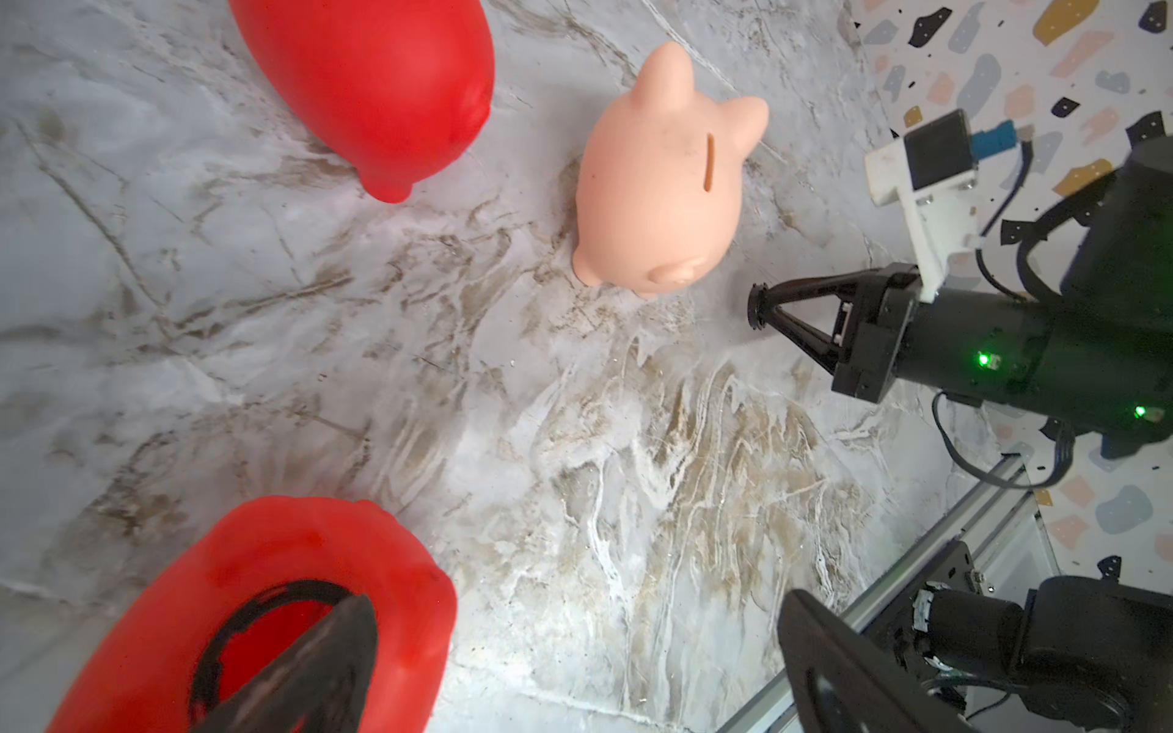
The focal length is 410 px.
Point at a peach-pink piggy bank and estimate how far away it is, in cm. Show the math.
Pixel: (669, 143)
Endpoints: (585, 151), (741, 196)
Size in the image = √((741 − 585)² + (196 − 151)²) = 162 px
Real size ≈ 9.4 cm
Depth = focal length × real size / size in the image = 410 × 9.4 / 162 = 23.8 cm
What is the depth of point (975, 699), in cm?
39.9
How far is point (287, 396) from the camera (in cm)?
20.5
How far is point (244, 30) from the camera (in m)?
0.178
